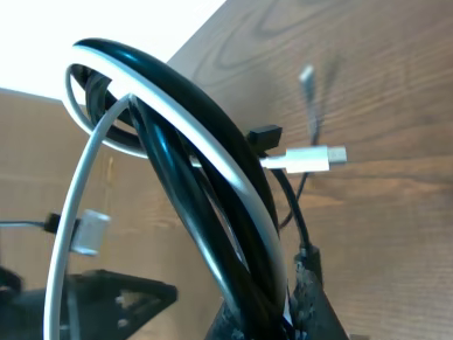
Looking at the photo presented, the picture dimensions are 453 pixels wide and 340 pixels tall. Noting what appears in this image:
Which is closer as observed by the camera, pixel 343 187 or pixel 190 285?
pixel 343 187

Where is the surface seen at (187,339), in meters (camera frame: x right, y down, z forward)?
(-0.056, 0.251, 0.566)

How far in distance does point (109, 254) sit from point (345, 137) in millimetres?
810

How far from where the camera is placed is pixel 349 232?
12.72 inches

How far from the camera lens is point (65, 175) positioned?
1.050 m

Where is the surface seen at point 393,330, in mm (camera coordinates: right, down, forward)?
(127, 121, 273)

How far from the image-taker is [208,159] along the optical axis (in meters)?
0.080

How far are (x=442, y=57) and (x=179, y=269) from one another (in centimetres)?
49.2

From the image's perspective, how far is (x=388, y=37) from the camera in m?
0.314

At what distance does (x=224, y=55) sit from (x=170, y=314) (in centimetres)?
42.2

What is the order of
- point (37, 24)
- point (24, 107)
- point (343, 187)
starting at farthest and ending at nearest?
point (24, 107) > point (37, 24) > point (343, 187)

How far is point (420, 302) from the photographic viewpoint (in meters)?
0.257

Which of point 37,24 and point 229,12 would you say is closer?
point 229,12

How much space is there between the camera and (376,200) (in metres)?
0.302

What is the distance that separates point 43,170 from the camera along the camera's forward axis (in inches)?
40.35

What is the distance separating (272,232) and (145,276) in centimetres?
71.5

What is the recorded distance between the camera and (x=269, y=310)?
0.080 m
